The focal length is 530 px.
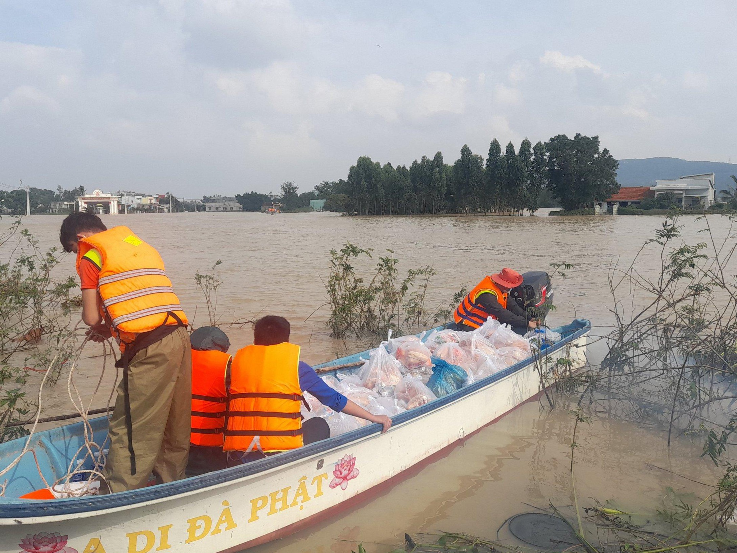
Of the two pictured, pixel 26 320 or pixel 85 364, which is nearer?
pixel 85 364

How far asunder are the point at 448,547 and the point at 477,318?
11.2ft

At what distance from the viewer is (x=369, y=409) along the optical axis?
4129 millimetres

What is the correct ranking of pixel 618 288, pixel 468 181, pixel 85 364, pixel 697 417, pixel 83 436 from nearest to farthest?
pixel 83 436 → pixel 697 417 → pixel 85 364 → pixel 618 288 → pixel 468 181

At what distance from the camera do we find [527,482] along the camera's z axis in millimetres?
4129

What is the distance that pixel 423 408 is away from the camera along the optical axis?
3992 millimetres

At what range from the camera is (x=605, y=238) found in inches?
953

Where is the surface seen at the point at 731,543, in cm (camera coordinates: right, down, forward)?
(219, 161, 318)

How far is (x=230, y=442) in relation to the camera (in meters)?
3.15

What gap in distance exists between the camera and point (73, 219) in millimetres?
2848

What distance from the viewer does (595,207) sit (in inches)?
2106

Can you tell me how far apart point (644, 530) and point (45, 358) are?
212 inches

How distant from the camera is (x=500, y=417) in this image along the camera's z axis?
5.12m

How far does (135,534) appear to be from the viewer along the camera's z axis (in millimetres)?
2715

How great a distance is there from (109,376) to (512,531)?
5.09 metres

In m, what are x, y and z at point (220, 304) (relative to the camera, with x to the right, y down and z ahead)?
(-2.92, 0.56, 10.42)

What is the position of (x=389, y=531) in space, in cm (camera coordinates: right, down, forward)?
(14, 172, 356)

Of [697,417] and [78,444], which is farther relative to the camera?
[697,417]

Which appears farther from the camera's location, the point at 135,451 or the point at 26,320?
the point at 26,320

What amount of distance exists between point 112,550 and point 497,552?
219cm

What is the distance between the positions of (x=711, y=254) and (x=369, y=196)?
46.4 metres

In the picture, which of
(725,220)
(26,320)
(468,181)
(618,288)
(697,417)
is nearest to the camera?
(697,417)

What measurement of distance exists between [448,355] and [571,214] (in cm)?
5052
